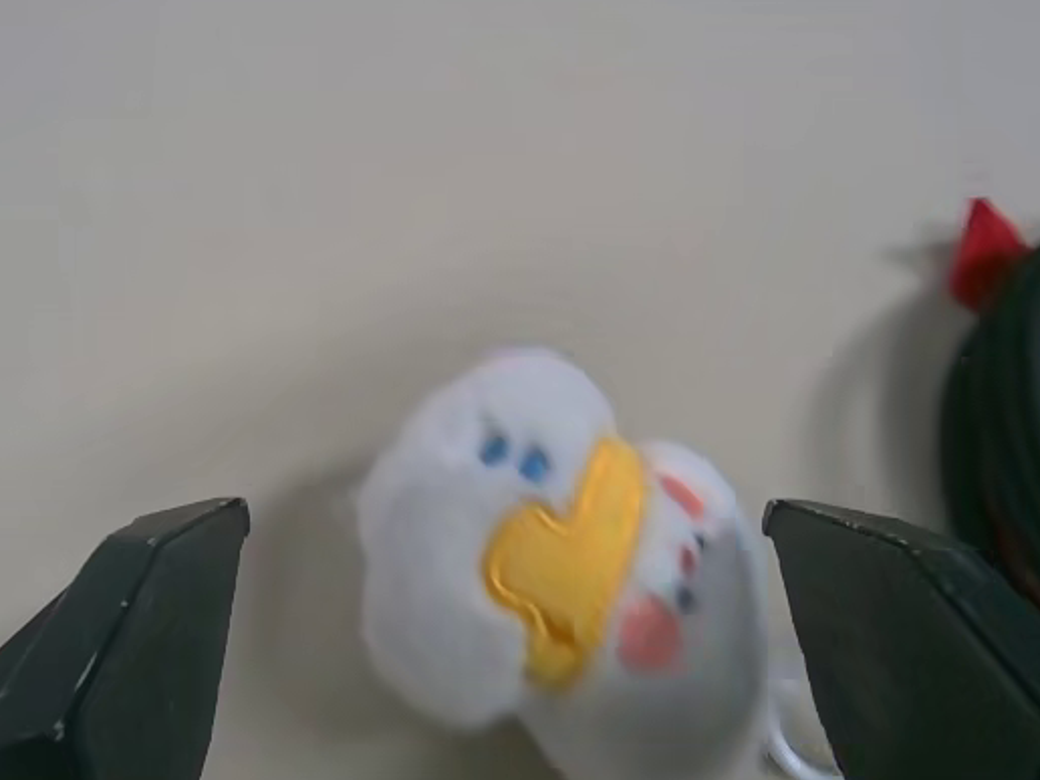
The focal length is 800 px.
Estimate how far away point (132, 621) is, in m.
0.07
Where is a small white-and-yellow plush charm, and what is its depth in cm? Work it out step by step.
Position in the image: (559, 569)
Endpoints: (383, 456), (763, 731)
Size in the image = √((763 − 383)² + (731 − 456)²) = 469 px
Physical size ≈ 6.7 cm
Depth = focal length × physical size / size in the image = 800 × 6.7 / 469 = 11.4 cm
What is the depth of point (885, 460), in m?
0.15
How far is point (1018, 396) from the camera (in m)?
0.15
